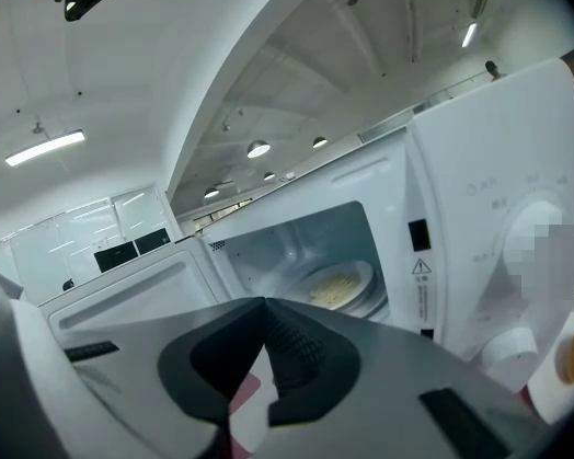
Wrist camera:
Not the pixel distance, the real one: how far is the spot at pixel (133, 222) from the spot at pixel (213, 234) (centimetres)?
roughly 345.0 cm

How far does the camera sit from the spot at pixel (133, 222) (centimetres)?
roughly 233.5 cm

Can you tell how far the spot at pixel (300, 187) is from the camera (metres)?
roughly 0.134 m

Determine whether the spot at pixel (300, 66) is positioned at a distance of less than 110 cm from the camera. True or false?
false

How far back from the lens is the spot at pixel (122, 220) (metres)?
roughly 2.177 m

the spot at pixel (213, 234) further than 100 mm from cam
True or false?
true

